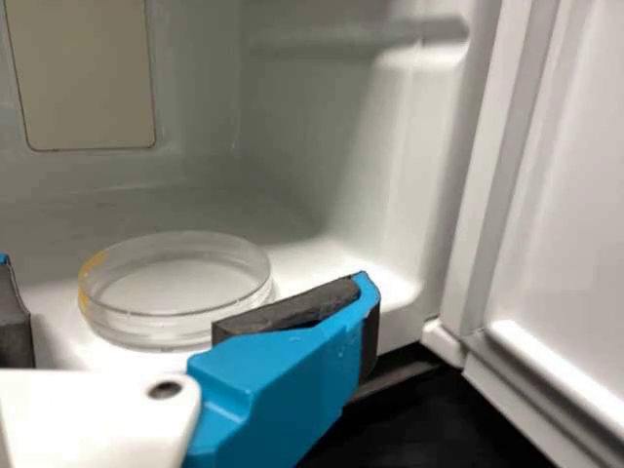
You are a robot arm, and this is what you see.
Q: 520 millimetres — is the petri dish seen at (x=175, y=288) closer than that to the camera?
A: Yes.
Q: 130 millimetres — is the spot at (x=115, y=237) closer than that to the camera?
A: No.
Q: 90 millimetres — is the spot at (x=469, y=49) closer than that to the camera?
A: No.
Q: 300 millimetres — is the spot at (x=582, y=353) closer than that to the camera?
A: Yes.
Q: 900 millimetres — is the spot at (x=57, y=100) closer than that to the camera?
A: Yes.
